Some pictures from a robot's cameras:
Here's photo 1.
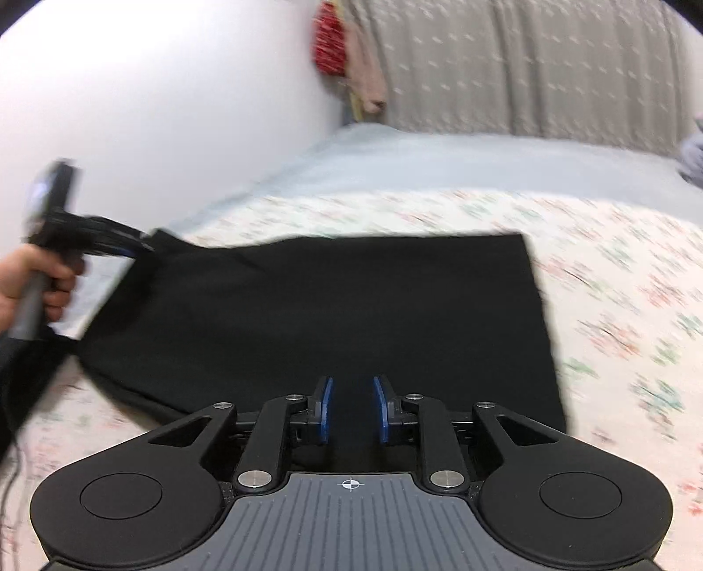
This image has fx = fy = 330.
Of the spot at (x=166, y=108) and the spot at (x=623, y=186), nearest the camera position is the spot at (x=623, y=186).
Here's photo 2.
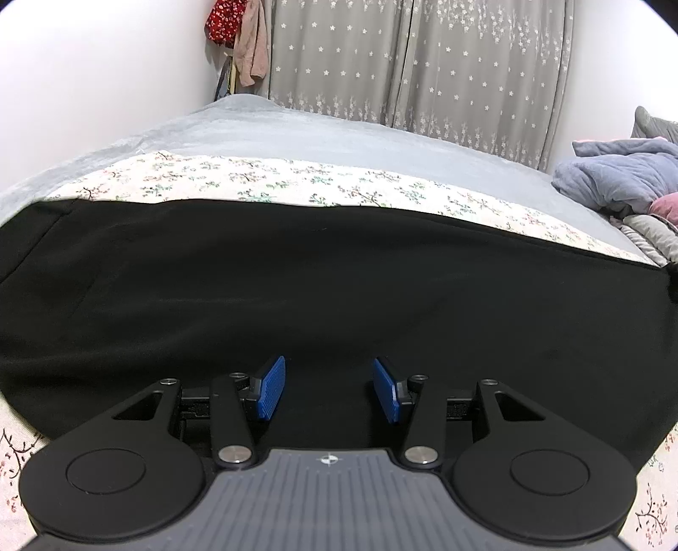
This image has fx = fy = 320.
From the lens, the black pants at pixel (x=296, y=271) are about 19cm away.
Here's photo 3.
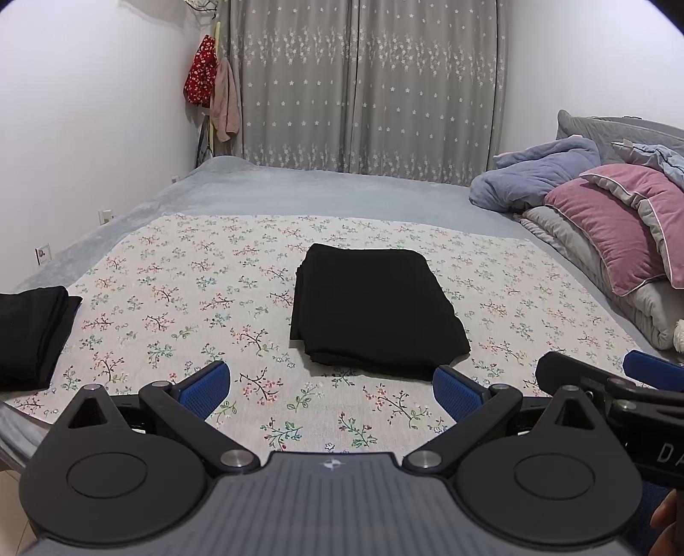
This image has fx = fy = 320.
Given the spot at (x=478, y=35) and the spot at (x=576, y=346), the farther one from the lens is the spot at (x=478, y=35).
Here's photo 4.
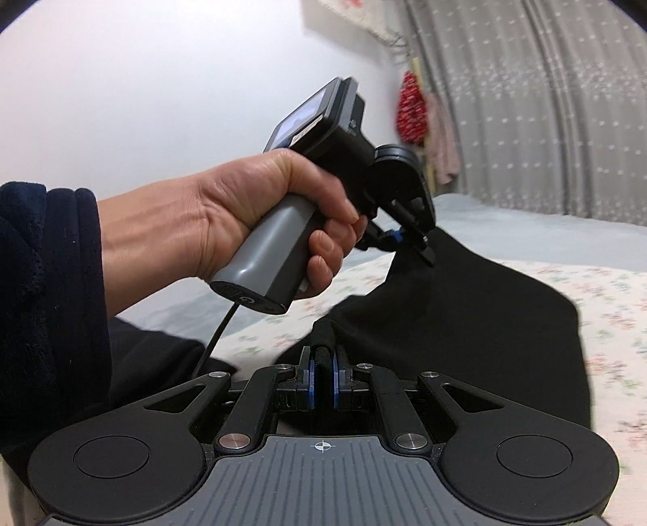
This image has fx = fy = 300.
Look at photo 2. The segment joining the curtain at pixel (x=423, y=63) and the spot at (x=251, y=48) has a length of 109cm.
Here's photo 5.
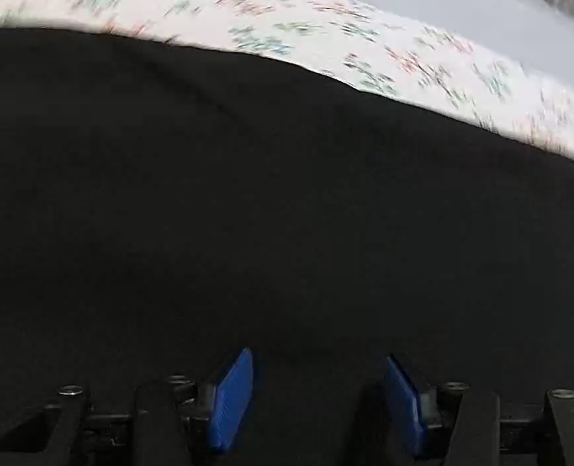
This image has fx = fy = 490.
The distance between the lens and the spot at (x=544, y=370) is 15cm.
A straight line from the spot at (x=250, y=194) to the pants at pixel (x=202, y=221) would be 2cm long.
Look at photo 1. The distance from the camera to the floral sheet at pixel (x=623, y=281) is 28cm.
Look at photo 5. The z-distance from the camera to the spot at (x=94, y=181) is 16cm.
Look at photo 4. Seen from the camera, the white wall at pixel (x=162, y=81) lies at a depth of 79cm.
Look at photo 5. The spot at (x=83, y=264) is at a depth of 14cm.
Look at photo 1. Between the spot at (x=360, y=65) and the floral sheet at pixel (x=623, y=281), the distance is 208cm.
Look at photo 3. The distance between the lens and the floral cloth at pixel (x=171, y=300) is 47cm.
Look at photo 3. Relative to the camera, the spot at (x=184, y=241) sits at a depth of 65cm.
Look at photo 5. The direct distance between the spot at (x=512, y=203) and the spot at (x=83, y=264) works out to 18cm.
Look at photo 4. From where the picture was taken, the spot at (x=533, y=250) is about 59cm away.
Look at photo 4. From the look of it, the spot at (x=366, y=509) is 4cm from the camera.
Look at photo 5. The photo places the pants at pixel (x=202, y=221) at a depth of 16cm.
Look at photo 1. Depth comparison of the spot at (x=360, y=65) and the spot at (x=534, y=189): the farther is the spot at (x=360, y=65).
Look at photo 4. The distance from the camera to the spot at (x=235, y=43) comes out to 96cm.
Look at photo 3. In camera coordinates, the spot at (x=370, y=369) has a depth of 36cm.
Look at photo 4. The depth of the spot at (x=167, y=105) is 84cm.
